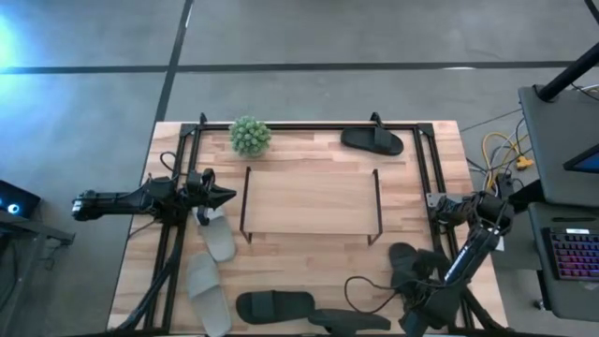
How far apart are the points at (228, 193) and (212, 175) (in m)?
0.11
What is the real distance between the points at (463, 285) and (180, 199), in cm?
73.8
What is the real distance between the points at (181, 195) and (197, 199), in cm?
4.7
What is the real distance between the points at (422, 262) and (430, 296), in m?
0.18
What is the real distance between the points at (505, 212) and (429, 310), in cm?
26.7
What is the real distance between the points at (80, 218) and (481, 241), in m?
1.08
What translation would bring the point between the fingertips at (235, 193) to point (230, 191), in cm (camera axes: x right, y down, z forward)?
-1.3, -0.6, -0.4
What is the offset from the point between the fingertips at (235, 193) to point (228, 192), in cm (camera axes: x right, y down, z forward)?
-1.9, -0.3, -0.3
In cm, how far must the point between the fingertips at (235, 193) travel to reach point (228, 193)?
2.0
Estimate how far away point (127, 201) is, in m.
0.85
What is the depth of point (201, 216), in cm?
79.7
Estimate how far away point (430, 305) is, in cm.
64.3
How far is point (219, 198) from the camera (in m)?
0.87
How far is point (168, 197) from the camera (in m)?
0.80
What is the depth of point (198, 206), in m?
0.81
